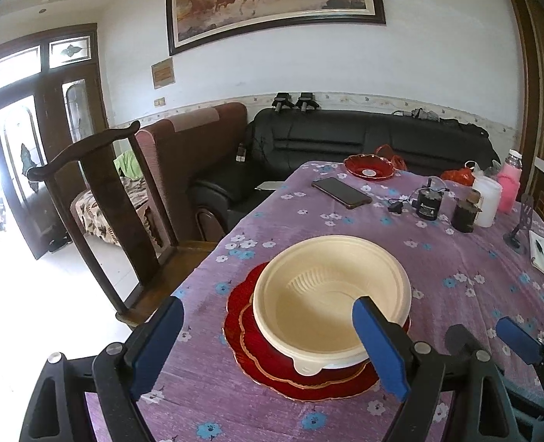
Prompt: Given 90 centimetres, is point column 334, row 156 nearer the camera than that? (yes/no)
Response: no

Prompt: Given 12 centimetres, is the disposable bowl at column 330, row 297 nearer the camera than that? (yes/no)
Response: no

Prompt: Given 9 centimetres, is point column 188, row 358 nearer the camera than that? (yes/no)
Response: no

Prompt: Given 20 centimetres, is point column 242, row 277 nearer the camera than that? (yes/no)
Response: no

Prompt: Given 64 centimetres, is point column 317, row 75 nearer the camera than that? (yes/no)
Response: no

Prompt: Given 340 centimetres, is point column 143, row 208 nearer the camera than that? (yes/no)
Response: yes

